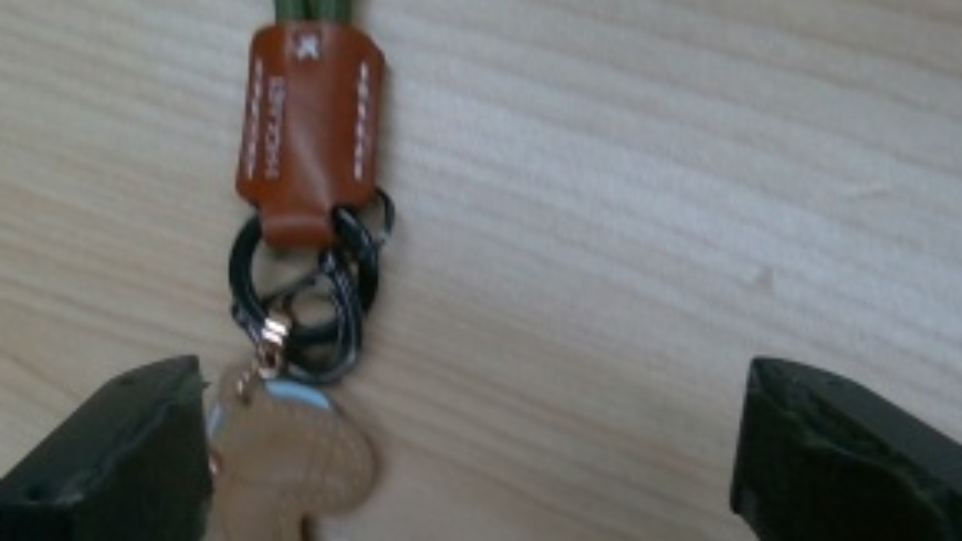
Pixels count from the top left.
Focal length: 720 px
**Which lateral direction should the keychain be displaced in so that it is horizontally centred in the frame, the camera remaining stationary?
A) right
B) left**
A)

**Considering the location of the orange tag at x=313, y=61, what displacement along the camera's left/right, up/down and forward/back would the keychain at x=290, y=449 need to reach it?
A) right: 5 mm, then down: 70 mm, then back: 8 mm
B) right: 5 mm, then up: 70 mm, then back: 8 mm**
B)

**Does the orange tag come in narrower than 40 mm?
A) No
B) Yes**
B)

